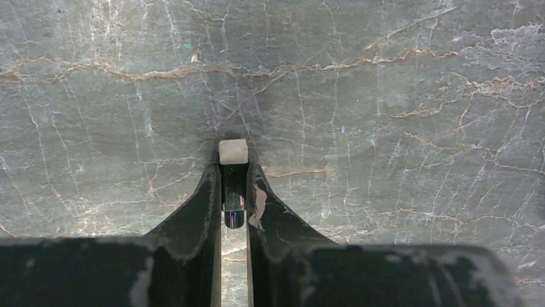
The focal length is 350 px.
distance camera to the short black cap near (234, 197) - 105 mm
